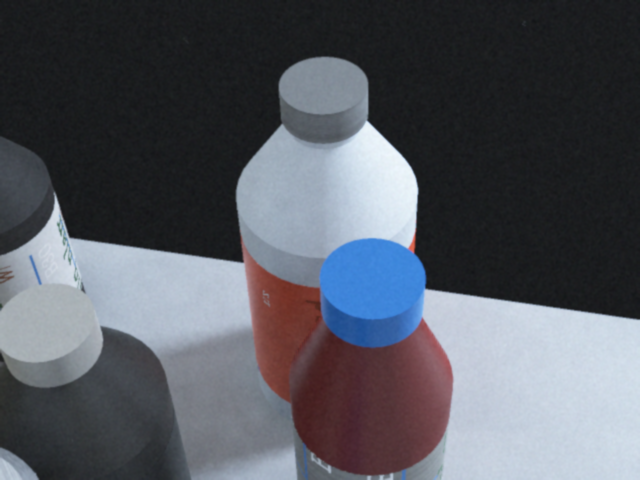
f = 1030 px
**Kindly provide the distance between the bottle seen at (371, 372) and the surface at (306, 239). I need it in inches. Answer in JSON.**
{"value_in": 2.9}

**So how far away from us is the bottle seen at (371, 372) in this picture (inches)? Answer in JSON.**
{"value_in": 11.7}

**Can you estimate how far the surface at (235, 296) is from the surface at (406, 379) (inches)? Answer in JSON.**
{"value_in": 8.1}

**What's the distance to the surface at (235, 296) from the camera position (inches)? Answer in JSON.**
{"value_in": 19.6}

